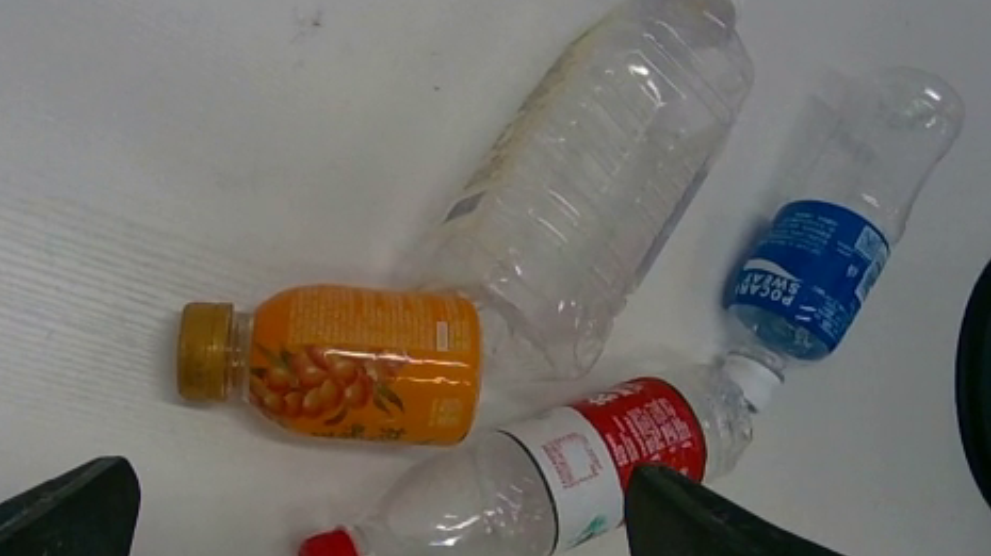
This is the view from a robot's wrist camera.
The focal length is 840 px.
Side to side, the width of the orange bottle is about 5.9 centimeters.
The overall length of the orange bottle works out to 11.5 centimeters.
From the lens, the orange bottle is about 31.3 centimeters away.
